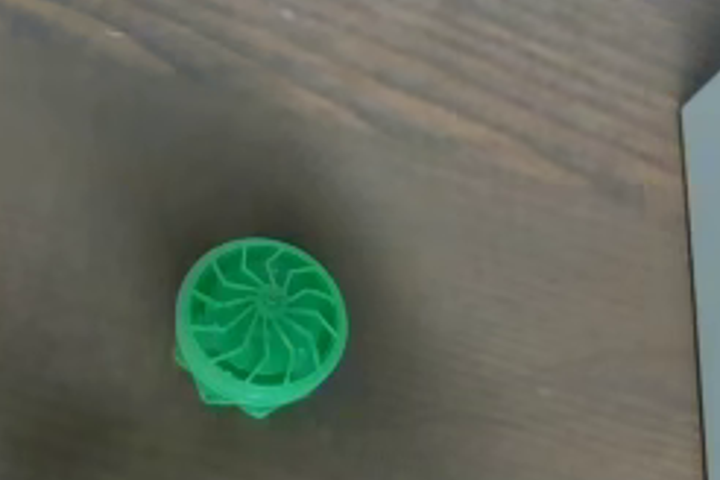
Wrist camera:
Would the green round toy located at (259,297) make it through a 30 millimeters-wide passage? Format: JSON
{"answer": false}
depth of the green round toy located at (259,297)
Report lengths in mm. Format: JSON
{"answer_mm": 283}
